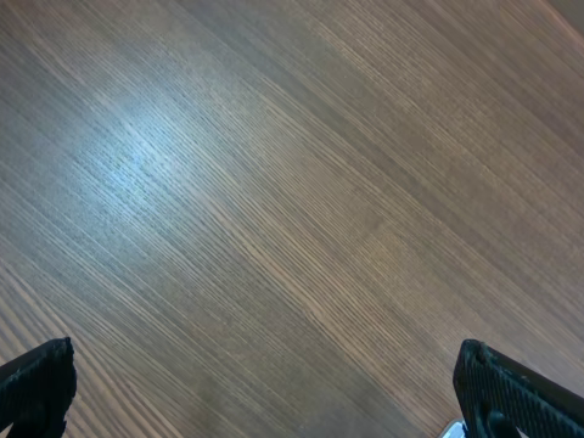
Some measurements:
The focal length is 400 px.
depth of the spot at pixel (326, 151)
327 millimetres.
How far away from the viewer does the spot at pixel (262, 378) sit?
287 millimetres.
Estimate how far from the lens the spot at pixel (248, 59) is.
326 millimetres.
